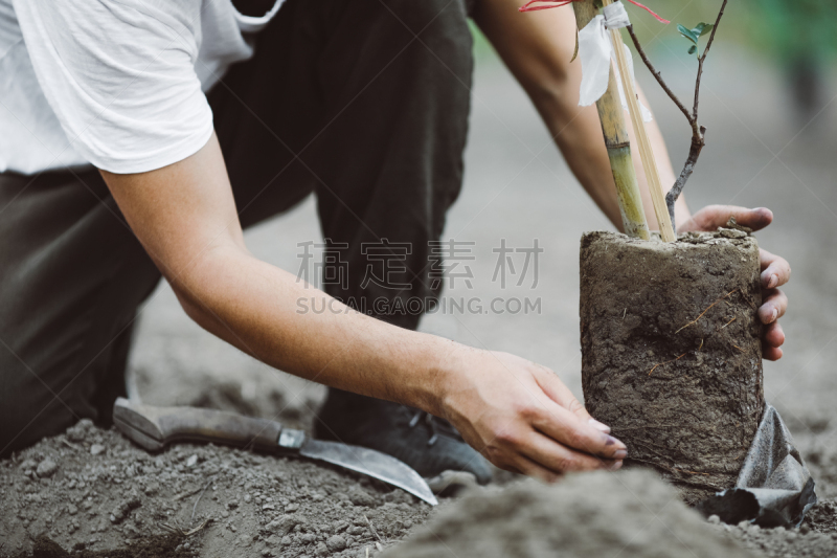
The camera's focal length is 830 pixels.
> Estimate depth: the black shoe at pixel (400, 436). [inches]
32.8 in
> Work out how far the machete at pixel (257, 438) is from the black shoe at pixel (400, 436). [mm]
144 mm
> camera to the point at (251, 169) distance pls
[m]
0.896 m
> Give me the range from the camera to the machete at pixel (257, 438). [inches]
30.5 in
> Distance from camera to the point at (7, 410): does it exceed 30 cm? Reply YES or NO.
YES
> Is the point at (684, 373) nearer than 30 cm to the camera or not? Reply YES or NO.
NO
